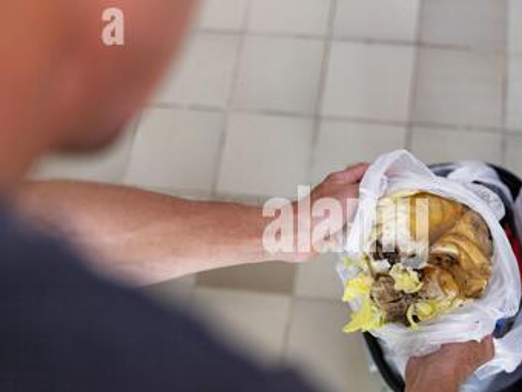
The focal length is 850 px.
From where this photo was taken, how far away is the white plastic bag near [469, 312]? Tell me briefly.
Around 931 mm.
